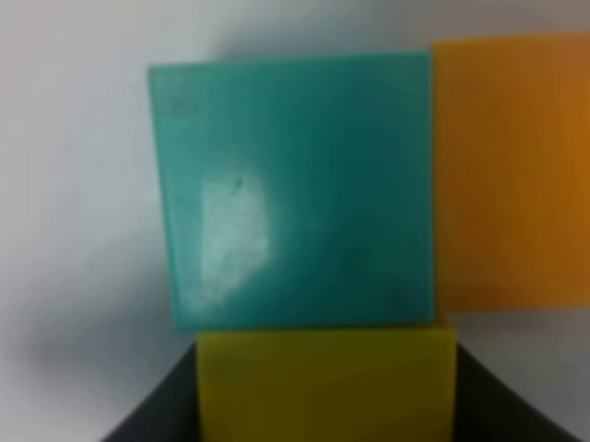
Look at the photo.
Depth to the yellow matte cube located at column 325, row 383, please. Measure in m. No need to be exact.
0.10 m.

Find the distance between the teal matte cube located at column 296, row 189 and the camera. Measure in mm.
93 mm.

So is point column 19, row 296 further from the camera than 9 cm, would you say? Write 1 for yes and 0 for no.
1

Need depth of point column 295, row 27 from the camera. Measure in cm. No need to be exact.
12 cm.

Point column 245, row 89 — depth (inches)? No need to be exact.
4 in.

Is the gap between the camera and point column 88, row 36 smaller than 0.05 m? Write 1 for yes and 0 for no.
0

